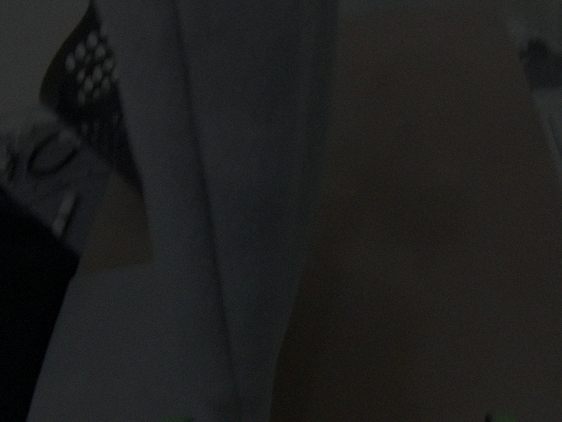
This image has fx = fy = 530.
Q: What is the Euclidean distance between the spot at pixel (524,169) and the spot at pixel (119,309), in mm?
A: Around 492 mm.
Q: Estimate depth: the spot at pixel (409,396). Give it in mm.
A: Maybe 444 mm.
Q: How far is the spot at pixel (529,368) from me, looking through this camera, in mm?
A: 425 mm, roughly.
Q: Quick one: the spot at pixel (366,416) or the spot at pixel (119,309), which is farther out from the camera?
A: The spot at pixel (119,309) lies farther out.
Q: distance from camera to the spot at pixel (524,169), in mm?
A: Close to 553 mm.
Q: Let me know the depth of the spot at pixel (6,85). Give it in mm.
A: Estimated at 1099 mm.
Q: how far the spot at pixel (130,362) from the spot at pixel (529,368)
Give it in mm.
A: I'd say 406 mm.
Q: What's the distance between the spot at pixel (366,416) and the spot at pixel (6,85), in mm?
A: About 1082 mm.
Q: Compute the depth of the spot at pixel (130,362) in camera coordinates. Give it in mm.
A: It's 544 mm away.
